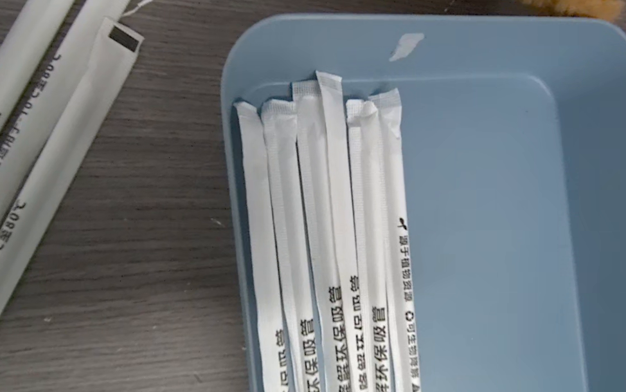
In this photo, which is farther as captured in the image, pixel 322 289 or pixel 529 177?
pixel 529 177

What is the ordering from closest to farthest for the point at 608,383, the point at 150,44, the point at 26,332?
the point at 26,332 → the point at 150,44 → the point at 608,383

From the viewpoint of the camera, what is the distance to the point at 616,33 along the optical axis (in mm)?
190

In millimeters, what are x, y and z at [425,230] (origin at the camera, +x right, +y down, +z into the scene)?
(50, 15, 196)

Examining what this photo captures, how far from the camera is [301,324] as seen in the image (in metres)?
0.167

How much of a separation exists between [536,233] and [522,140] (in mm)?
44

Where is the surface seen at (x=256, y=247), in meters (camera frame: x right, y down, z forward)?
(-0.021, 0.018, 0.159)

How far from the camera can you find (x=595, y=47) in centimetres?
19.8

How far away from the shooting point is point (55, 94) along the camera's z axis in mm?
155

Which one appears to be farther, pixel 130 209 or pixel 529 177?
pixel 529 177

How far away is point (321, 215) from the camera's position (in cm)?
17.4

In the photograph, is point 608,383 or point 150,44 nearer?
point 150,44

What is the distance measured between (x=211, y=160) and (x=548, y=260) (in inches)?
6.64

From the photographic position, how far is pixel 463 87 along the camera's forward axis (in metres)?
0.209

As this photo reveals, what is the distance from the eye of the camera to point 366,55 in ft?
0.581

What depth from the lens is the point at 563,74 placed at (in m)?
0.215

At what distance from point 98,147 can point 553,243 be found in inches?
8.35

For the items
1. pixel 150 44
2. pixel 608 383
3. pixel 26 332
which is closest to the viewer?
pixel 26 332

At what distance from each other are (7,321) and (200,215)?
0.247 feet

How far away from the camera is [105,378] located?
0.510 ft

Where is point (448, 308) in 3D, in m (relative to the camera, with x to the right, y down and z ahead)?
(0.061, 0.048, 0.196)

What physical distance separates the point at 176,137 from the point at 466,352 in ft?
0.510

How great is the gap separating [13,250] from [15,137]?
37 mm
